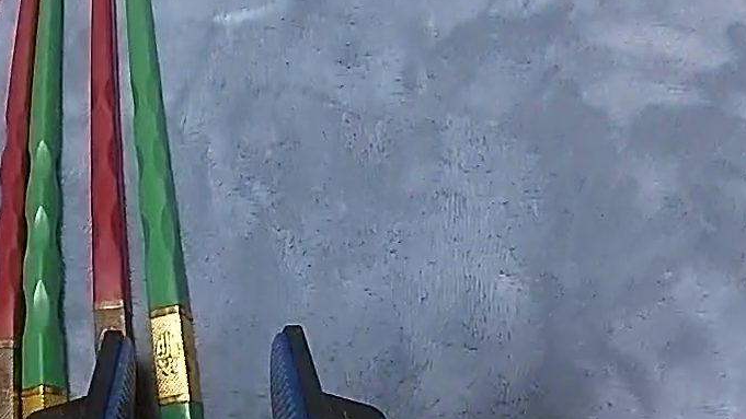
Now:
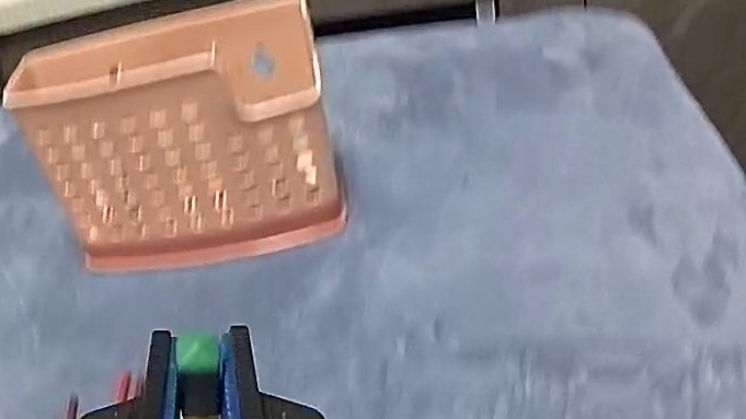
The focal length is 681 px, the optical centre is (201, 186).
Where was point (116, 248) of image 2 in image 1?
out of view
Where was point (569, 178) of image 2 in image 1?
out of view
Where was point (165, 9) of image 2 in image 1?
out of view
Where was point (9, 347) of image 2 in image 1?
out of view
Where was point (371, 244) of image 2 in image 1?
out of view
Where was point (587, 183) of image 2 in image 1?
out of view
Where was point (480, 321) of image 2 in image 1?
out of view
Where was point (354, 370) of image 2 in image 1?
out of view
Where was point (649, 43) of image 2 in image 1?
out of view
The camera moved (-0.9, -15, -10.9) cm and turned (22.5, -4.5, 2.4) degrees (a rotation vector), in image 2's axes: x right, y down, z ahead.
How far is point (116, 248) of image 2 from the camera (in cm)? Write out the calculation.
Same point in image 1: out of view, so can't triangulate
Estimated depth ≈ 46.5 cm
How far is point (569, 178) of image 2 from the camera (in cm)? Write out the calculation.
Same point in image 1: out of view, so can't triangulate
Estimated depth ≈ 41.3 cm
